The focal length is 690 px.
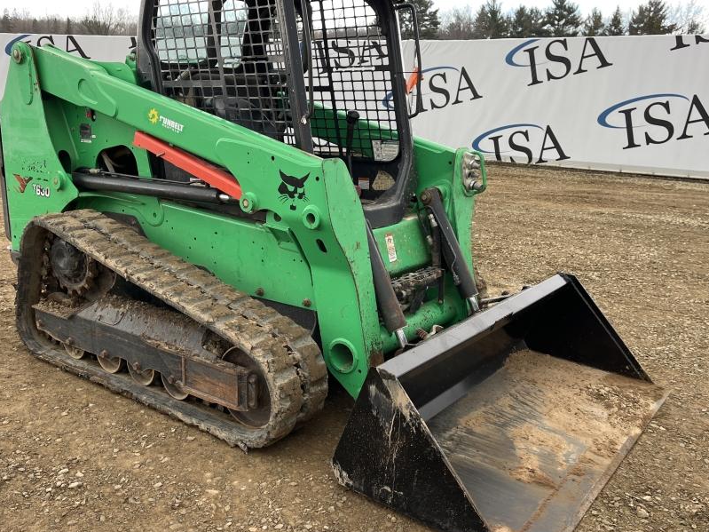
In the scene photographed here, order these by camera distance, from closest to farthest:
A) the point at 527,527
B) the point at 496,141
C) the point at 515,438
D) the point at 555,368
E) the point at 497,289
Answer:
the point at 527,527
the point at 515,438
the point at 555,368
the point at 497,289
the point at 496,141

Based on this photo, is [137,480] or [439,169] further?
[439,169]

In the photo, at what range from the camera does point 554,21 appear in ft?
153

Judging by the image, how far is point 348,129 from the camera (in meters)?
4.35

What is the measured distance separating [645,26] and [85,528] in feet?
147

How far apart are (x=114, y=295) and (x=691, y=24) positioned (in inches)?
2172

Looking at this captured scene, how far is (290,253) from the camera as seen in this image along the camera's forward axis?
3391 mm

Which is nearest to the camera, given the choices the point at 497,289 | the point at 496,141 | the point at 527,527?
the point at 527,527

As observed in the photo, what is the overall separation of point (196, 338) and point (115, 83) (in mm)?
1484

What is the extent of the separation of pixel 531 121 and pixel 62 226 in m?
11.2

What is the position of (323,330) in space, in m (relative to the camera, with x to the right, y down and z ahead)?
(-0.15, 0.31, 3.34)

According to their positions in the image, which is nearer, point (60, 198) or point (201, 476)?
point (201, 476)

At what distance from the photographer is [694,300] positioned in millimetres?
5902

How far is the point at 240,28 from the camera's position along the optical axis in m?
3.57

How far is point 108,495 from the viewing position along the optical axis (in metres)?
2.93

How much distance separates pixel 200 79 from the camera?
3766 millimetres

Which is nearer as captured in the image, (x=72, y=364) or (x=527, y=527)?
(x=527, y=527)

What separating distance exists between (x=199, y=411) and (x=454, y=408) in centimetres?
129

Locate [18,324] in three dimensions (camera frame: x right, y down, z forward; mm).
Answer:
(-2133, 372, 4308)

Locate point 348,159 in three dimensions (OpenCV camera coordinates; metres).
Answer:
(-0.04, -0.67, 4.36)

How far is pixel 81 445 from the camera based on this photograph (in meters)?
3.30

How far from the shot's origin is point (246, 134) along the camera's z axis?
3.32m

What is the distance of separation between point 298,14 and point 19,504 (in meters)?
2.90
